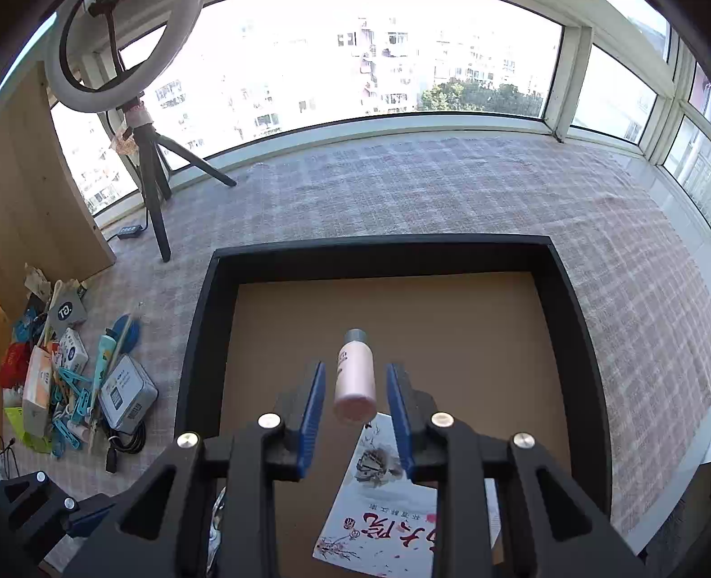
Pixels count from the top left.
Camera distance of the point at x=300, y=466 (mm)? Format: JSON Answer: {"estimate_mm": 65}
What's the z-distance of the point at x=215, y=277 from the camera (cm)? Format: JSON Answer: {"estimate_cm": 24.2}
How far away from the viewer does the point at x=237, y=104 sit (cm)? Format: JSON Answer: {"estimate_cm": 35.9}
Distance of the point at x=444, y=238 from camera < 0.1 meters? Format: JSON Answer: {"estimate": false}
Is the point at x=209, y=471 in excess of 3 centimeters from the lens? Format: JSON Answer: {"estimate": true}
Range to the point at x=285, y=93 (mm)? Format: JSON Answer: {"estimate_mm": 369}
